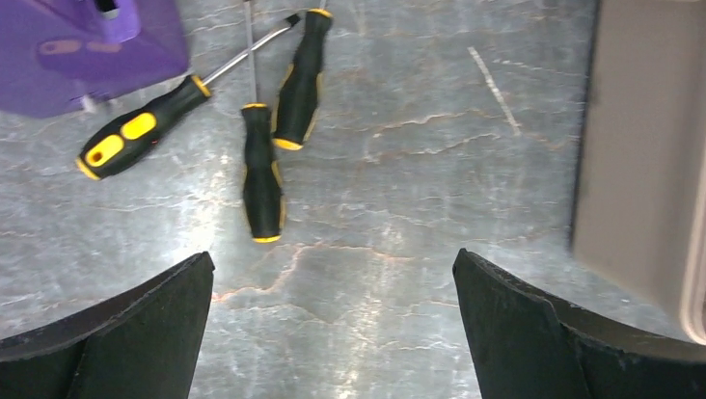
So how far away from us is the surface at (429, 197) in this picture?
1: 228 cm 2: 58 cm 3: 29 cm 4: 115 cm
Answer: 3
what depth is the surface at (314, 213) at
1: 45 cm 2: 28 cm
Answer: 2
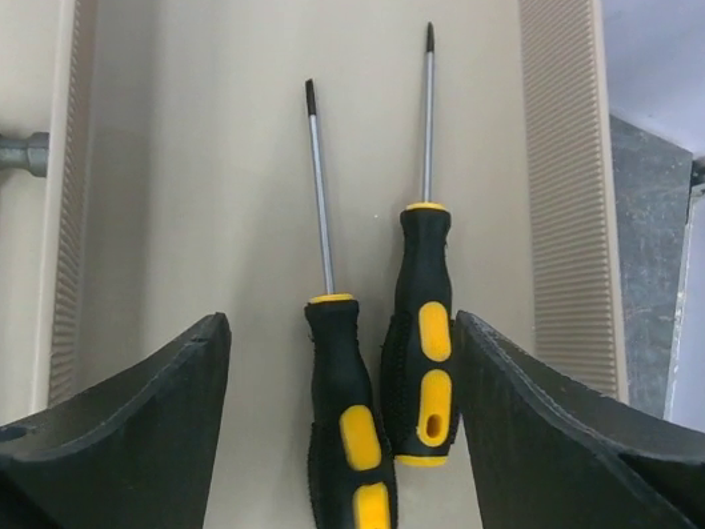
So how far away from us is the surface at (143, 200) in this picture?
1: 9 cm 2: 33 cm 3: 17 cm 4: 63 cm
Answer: 3
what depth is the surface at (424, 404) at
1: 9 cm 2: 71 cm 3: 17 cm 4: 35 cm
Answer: 3
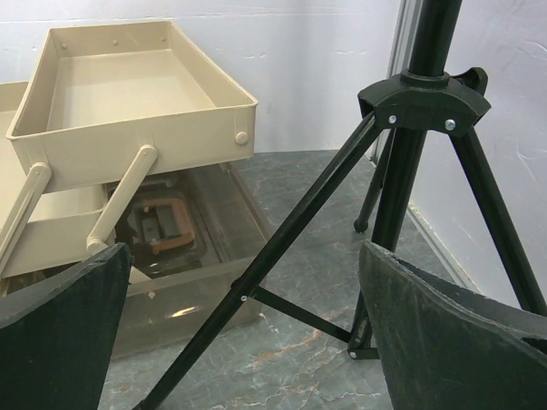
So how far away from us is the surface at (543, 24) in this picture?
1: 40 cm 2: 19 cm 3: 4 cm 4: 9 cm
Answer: 1
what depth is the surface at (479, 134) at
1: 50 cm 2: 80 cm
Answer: 1
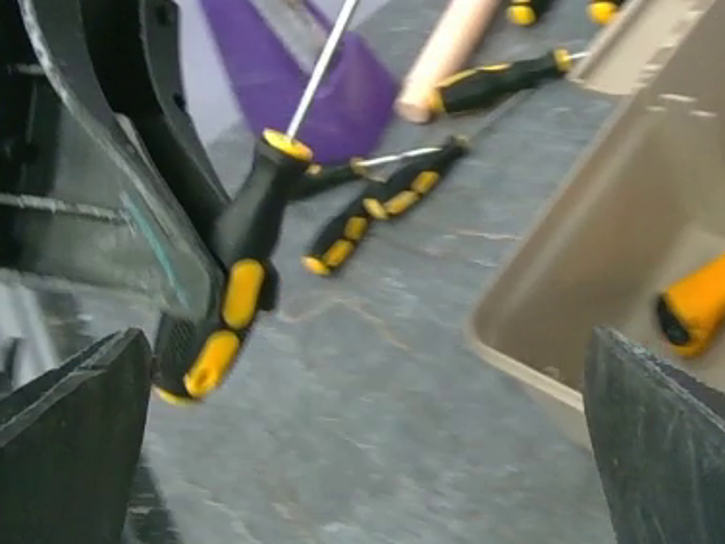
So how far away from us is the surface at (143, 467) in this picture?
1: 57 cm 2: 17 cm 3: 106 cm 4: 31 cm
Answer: 1
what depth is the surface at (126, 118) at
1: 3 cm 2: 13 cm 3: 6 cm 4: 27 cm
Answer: 4
